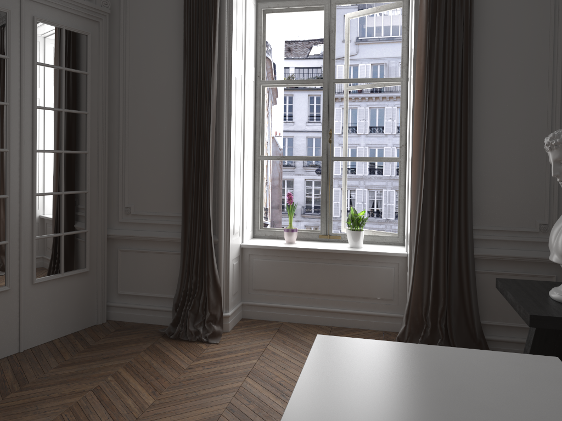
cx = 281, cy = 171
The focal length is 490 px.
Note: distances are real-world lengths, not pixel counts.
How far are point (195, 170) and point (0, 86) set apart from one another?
1.54 meters

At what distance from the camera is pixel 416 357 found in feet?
5.82

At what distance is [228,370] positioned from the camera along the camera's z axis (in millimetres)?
3354

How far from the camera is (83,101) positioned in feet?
13.4

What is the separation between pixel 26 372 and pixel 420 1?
3.84m

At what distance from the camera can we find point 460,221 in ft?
11.9

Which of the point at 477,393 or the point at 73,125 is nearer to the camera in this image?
the point at 477,393

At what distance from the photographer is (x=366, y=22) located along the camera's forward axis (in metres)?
7.34

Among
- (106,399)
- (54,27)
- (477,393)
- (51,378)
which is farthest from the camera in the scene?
(54,27)

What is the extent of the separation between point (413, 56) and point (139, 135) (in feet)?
7.94

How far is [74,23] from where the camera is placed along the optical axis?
3971 millimetres

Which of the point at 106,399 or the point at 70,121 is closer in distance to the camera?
the point at 106,399

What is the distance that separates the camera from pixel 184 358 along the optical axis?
140 inches

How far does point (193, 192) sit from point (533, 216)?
2.67m

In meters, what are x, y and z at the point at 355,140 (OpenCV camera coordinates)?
(1.14, -0.48, 7.41)

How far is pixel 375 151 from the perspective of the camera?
7332 millimetres

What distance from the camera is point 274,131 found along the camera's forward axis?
7544mm

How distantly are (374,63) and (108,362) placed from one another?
5.54m

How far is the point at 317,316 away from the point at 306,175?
3442mm

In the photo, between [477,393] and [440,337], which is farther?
[440,337]

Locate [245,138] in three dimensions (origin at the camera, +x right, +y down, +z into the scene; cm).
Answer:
(-33, -30, 446)

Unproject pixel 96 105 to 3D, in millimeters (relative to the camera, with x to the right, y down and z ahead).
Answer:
(-1588, -567, 4185)

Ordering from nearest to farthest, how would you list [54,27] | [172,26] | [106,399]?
[106,399], [54,27], [172,26]
